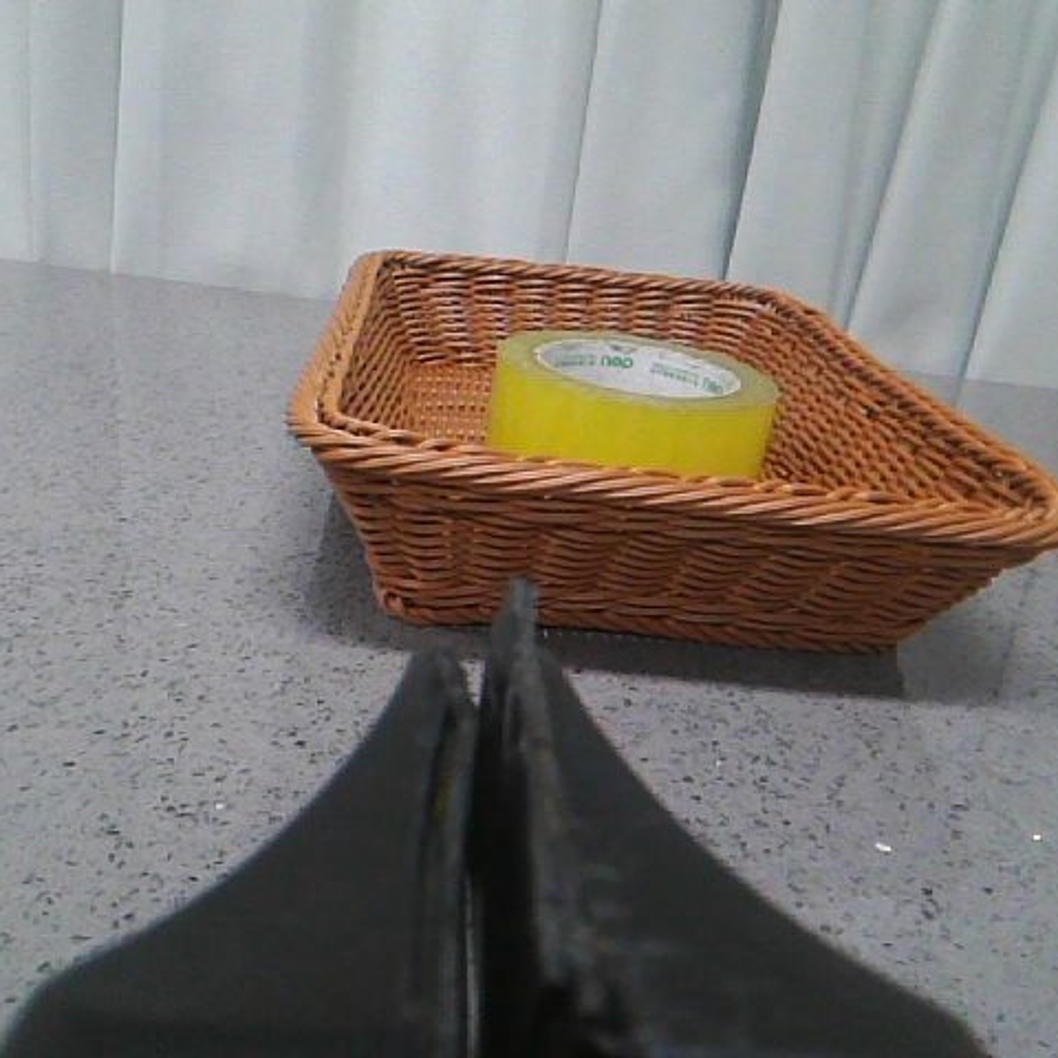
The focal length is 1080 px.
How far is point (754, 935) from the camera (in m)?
0.068
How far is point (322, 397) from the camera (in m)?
0.321
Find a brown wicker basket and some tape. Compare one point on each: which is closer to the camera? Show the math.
Brown wicker basket: at (884, 512), depth: about 29.9 cm
Tape: at (611, 397), depth: about 37.7 cm
Comparison: 29.9 < 37.7
Answer: brown wicker basket
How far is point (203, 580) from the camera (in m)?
0.352
